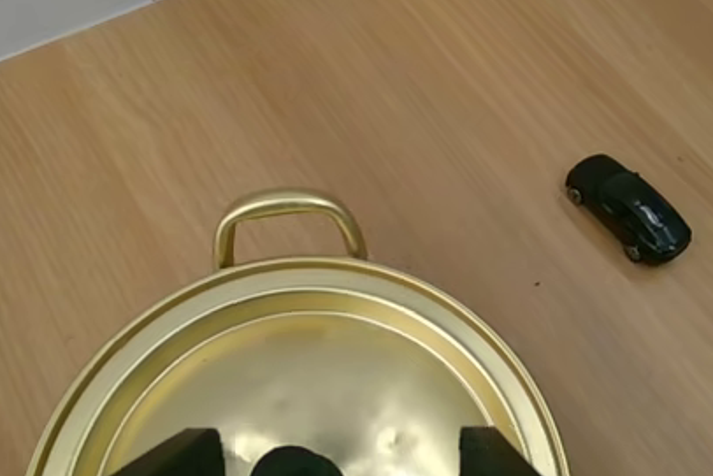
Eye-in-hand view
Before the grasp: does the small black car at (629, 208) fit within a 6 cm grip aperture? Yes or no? yes
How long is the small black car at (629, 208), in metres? Roughly 0.066 m at its longest.
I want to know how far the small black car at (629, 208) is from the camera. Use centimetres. Maybe 32.5 cm.
